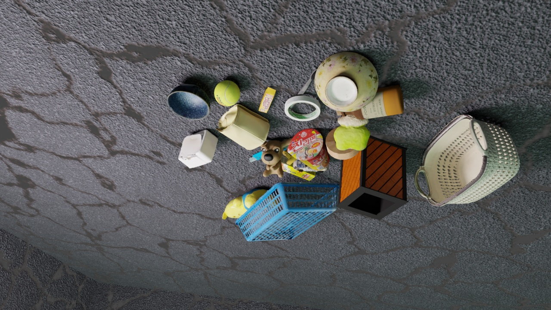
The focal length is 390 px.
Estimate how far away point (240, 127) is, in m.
1.070
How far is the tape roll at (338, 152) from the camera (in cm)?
107.2
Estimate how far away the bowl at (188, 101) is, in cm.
104.6
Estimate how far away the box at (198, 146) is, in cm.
120.4
